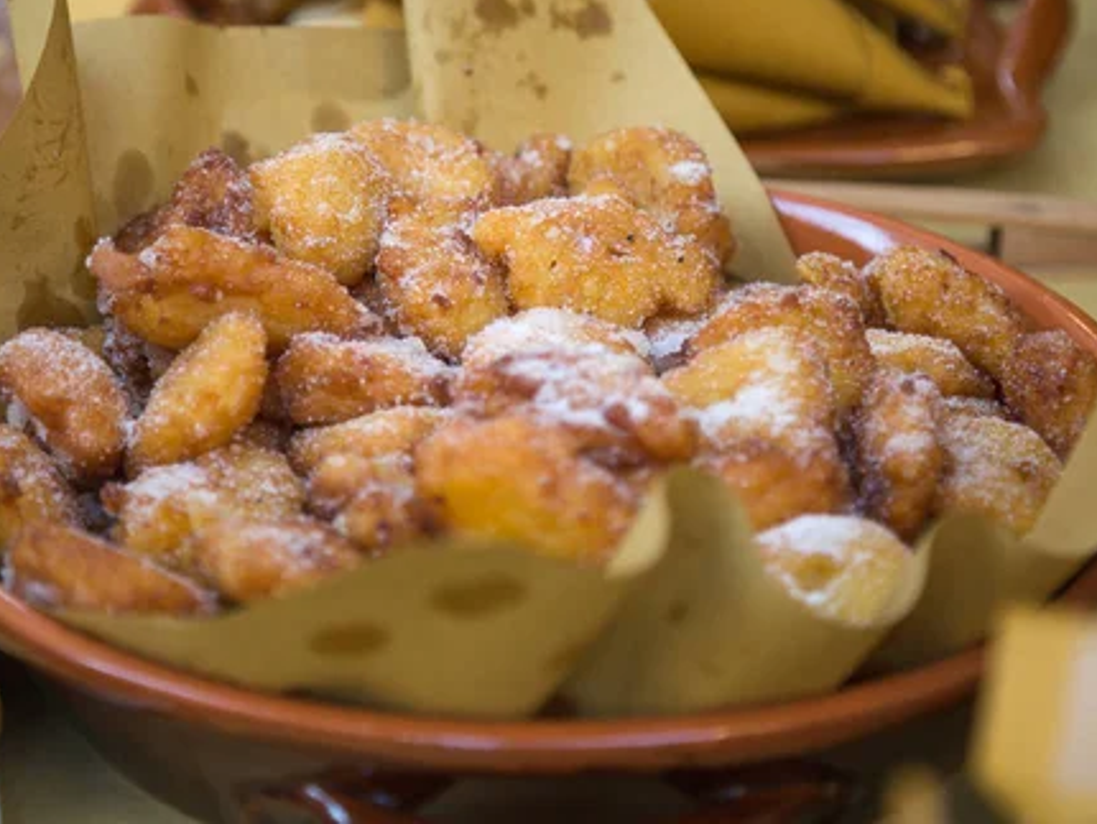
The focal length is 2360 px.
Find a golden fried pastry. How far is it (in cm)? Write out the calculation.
Position in the image: (218, 289)
Opposite edges: (95, 276), (368, 312)
Apparent span = √((368 − 95)² + (312 − 276)²) = 275 px
Actual span ≈ 7.4 cm
Distance = focal length × actual span / apparent span = 2360 × 7.4 / 275 = 63.5 cm
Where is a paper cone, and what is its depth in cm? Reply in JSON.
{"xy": [756, 1], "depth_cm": 89.4}
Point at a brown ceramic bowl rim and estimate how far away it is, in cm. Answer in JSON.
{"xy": [447, 733], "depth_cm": 51.5}
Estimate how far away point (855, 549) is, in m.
0.55
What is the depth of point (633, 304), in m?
0.66
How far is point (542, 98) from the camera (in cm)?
78.7
